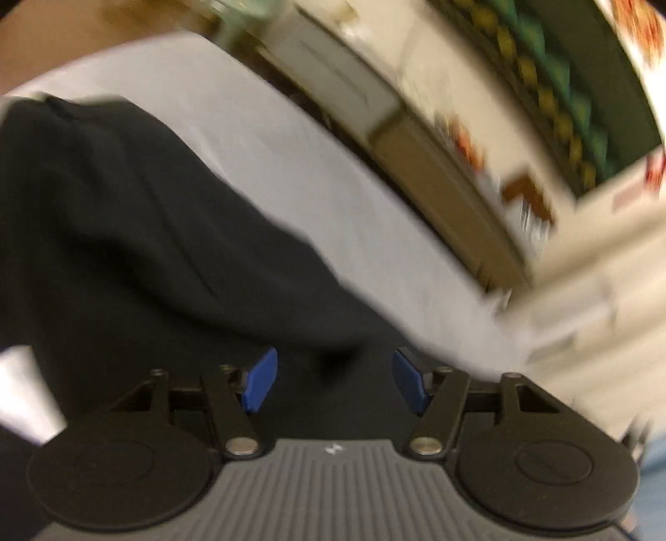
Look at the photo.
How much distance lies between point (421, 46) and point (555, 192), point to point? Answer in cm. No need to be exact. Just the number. 108
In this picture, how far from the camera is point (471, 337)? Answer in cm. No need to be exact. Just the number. 48
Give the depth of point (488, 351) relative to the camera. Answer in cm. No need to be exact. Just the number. 50
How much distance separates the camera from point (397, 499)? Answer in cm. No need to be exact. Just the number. 5
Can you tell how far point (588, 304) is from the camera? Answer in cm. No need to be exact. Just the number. 140
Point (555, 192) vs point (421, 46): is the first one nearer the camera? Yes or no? No.
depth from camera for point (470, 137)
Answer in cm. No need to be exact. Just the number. 137
